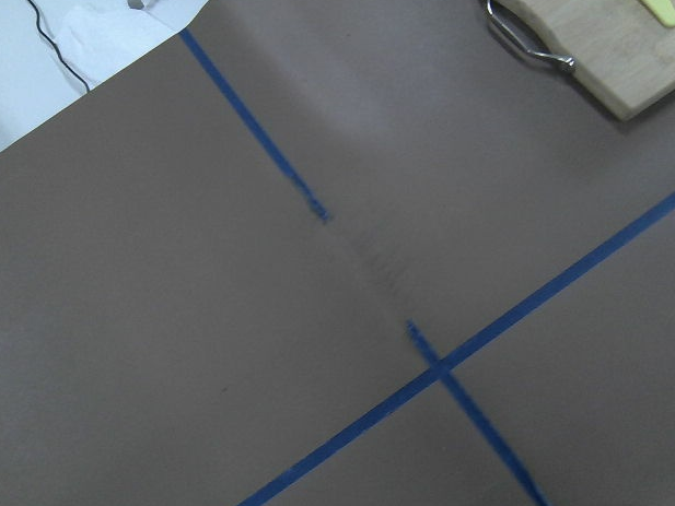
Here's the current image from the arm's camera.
**Is the separation between pixel (x=522, y=129) and the camera under 540 mm? (yes/no)**
yes

**Depth comparison between pixel (x=231, y=84) and pixel (x=95, y=468): which is farther?**
Pixel (x=231, y=84).

**Does pixel (x=315, y=326) sit beyond the 540 mm mark from the camera? (yes/no)**
no

